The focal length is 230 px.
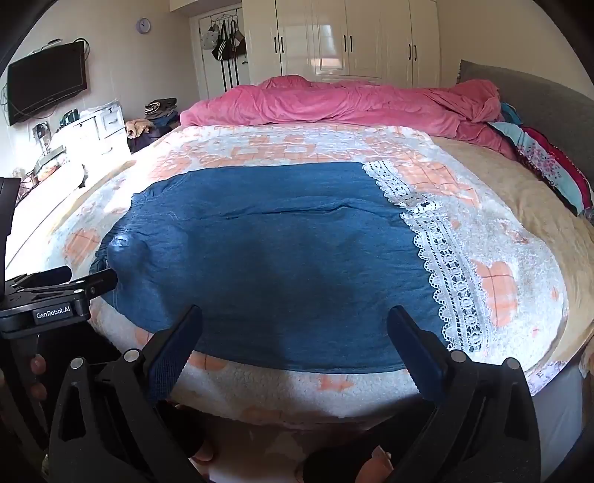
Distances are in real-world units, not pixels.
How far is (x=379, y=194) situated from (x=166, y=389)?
0.371 m

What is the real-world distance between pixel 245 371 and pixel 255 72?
9.806ft

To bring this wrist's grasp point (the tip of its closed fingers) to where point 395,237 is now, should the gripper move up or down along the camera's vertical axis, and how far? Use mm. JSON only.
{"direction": "up", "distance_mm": 44}

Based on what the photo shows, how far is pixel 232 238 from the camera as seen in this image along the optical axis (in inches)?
10.45

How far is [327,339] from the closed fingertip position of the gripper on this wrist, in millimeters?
70

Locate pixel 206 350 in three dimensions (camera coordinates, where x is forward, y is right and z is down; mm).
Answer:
(178, -81, 96)

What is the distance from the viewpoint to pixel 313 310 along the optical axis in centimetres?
19.6

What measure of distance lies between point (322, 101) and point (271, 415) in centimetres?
95.6

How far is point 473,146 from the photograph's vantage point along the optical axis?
2.157 feet

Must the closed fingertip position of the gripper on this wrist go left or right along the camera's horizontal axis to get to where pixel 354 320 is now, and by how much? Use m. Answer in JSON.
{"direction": "right", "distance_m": 0.051}

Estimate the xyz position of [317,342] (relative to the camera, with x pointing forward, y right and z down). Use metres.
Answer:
(0.178, 0.019, 0.082)

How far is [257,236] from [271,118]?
0.747 meters

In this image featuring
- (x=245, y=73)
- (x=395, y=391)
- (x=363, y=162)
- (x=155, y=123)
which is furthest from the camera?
(x=245, y=73)

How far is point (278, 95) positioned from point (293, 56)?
1.945 meters

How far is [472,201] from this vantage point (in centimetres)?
32.2

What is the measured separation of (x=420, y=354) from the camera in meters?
0.070

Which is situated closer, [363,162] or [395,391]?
[395,391]

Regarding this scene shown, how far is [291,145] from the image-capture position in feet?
1.851

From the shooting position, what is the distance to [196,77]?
8.479 ft

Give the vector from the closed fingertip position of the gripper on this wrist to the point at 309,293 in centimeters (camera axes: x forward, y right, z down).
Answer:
(7.9, 1.2, 1.0)

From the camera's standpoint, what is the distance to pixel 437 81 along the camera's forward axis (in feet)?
6.097

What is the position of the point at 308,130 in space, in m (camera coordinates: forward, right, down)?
(0.683, 0.044, -0.372)

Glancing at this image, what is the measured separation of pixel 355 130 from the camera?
0.673 meters

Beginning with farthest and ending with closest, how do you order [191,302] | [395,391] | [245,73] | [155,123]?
[245,73] → [155,123] → [191,302] → [395,391]

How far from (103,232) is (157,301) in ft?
0.842

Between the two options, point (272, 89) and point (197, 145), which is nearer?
point (197, 145)
